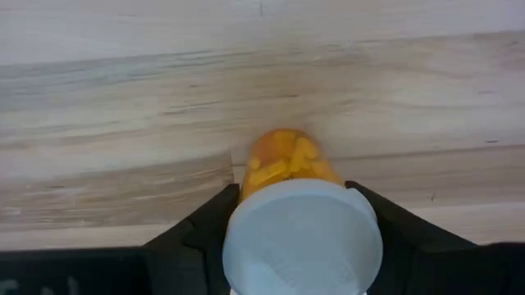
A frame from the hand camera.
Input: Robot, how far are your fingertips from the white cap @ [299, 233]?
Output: 0.037m
